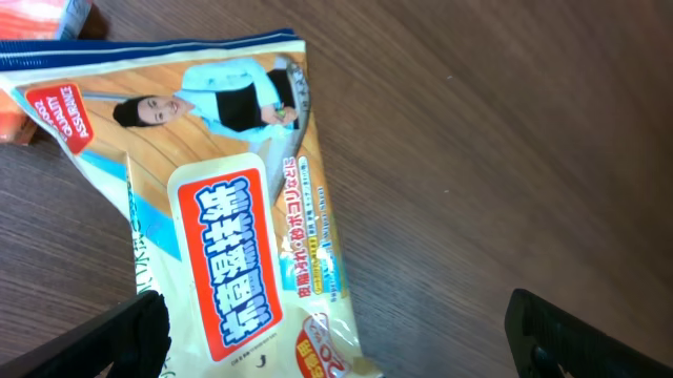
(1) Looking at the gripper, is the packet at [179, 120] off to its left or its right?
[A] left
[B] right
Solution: A
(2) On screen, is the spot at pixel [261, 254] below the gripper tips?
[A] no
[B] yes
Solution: A
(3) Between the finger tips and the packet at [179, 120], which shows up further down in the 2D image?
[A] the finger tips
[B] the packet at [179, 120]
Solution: A
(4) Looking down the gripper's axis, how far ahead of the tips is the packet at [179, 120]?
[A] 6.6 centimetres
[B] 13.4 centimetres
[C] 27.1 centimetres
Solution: A
